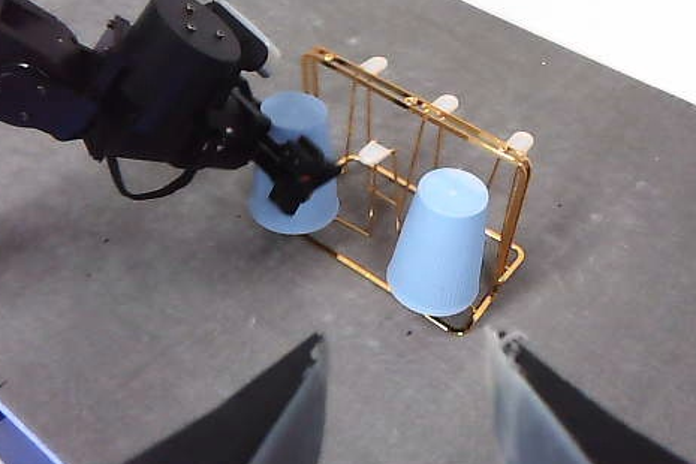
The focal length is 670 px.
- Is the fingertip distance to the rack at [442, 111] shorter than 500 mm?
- yes
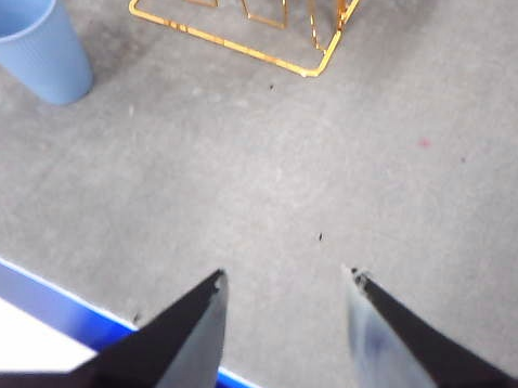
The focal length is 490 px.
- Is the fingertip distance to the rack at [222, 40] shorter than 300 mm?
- no
